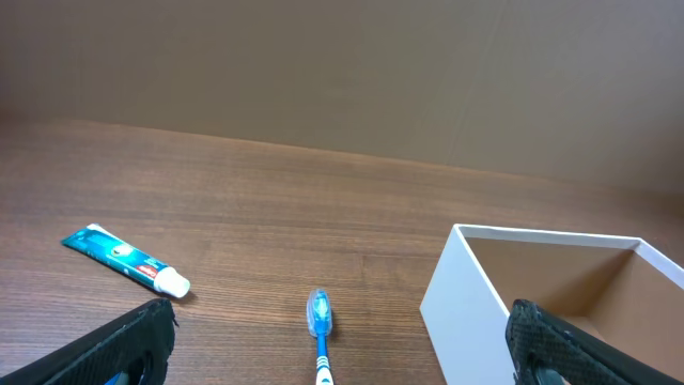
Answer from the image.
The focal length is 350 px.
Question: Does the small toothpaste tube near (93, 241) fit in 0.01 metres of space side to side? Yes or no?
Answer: no

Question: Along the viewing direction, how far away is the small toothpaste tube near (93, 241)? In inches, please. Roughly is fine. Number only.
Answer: 13

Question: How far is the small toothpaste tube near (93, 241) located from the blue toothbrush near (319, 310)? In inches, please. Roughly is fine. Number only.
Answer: 9

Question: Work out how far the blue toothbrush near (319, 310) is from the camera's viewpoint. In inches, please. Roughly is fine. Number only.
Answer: 11

